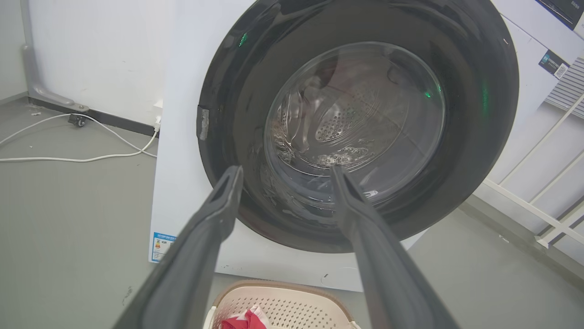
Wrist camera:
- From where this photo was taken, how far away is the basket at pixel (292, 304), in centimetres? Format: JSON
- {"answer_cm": 51.0}
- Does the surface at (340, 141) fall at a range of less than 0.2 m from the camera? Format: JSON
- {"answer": false}
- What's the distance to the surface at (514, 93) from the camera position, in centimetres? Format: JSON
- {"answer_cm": 30.6}
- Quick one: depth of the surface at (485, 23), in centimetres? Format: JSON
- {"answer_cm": 26.8}
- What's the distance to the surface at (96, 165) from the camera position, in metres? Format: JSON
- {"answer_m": 0.768}
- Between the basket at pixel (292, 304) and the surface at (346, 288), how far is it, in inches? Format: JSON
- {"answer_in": 9.1}
